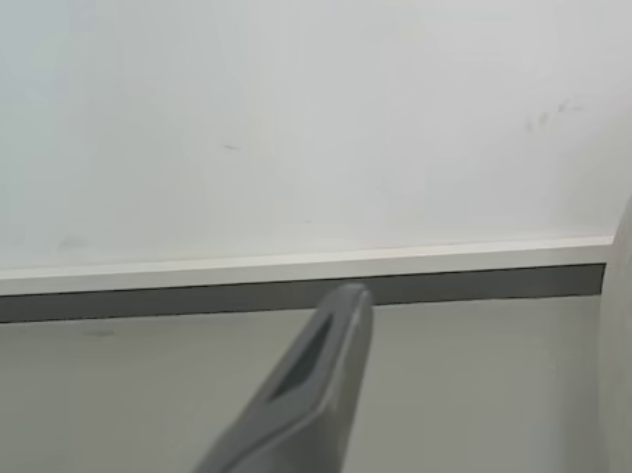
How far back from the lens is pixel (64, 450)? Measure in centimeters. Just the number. 68.8
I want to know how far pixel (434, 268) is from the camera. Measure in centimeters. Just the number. 67.3
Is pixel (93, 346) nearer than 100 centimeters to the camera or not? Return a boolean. True
